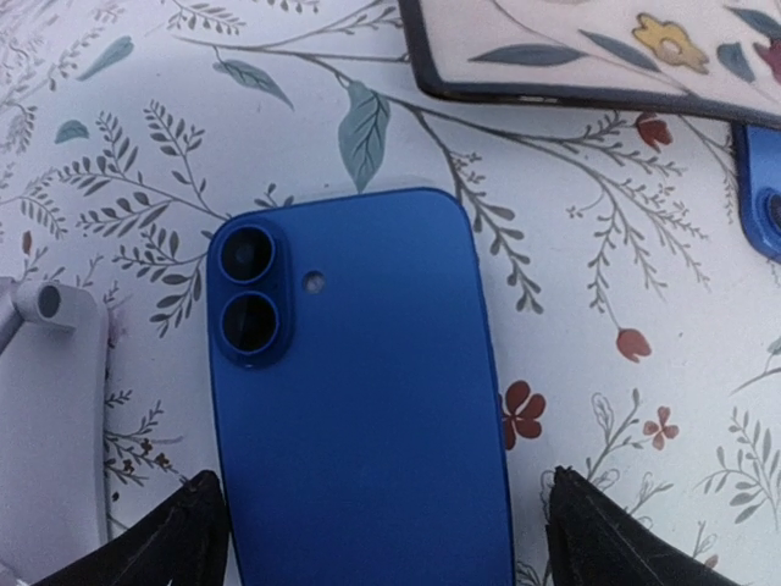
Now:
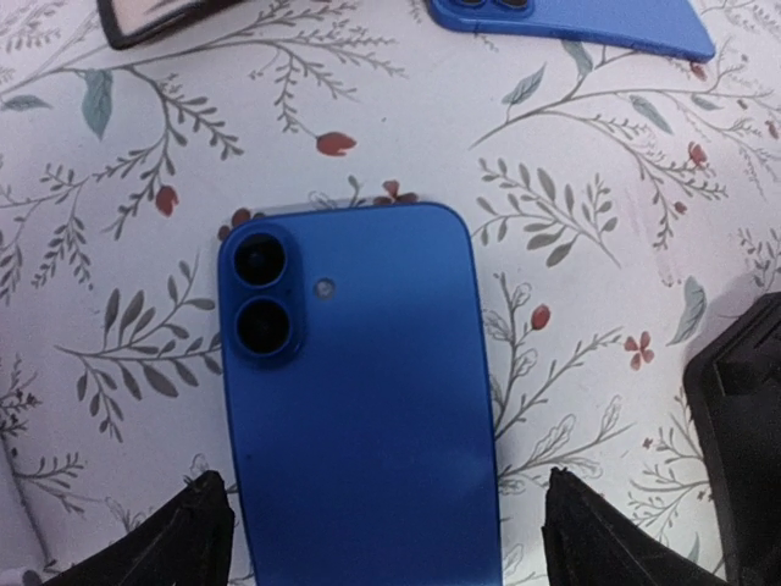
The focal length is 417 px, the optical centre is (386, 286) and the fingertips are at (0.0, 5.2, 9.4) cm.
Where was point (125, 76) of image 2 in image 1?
[407, 119]
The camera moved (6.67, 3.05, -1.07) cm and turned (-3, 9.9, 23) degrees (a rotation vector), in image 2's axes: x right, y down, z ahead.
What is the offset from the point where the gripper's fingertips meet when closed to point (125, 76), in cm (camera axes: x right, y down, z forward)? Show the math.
In image 1: (407, 119)
Lens distortion: too large to triangulate
Estimated depth ≈ 12.6 cm
Right of the camera ≈ -10.2 cm
Down from the camera ≈ -8.2 cm
From the fingertips = (right, down, depth) - fingertips = (-10.2, -8.2, 12.6) - (0.0, 5.2, 9.4) = (-10.2, -13.4, 3.2) cm
Would the fingertips close on that exact spot? no
